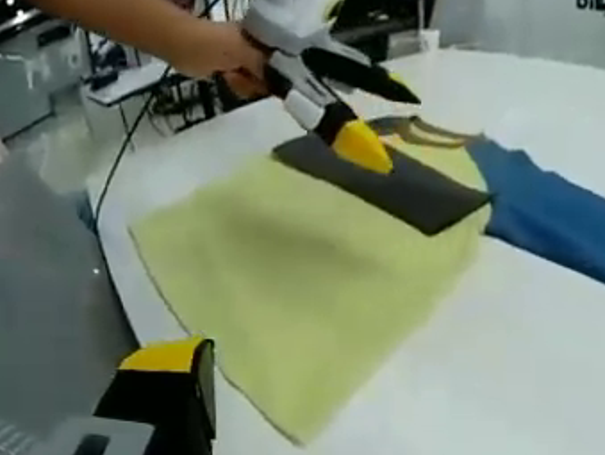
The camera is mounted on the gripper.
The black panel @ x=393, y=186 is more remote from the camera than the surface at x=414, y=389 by 0.203 m.
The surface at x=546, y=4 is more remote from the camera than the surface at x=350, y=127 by 1.635 m.
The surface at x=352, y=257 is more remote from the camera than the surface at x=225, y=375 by 0.076 m.
